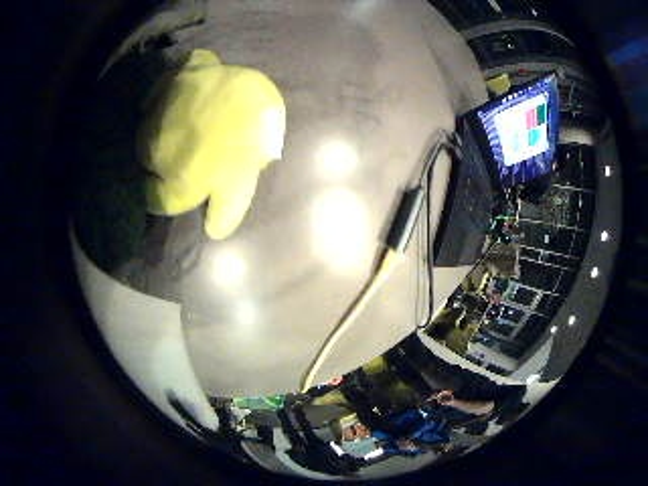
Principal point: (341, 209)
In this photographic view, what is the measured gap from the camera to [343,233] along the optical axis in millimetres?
122

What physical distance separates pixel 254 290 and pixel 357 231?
0.309 ft

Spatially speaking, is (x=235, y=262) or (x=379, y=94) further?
(x=379, y=94)

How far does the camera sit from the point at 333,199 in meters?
0.12

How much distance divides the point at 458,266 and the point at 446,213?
5.68 inches

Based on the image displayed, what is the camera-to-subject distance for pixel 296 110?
0.306ft

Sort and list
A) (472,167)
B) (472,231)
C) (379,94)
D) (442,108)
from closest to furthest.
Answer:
(379,94) → (442,108) → (472,167) → (472,231)

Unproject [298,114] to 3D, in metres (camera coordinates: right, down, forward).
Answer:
(-0.031, -0.062, 0.094)

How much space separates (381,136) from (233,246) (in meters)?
0.15

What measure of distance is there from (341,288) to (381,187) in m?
0.10

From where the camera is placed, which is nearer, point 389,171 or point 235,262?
point 235,262

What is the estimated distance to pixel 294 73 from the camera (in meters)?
0.09

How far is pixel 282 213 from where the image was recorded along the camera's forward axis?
0.10 meters

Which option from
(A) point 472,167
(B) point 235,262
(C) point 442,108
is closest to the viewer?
(B) point 235,262

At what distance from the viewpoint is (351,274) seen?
131mm

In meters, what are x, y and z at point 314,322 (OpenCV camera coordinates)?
(-0.027, 0.112, 0.117)

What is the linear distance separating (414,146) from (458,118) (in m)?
0.16

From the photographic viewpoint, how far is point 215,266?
7.7cm

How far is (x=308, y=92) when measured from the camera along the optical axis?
0.10m

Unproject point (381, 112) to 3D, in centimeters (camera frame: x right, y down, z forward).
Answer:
(3.6, -8.6, 12.9)

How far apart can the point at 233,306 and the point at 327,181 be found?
120mm

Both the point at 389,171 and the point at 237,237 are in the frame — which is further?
the point at 389,171

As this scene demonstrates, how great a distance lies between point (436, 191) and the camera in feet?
0.61
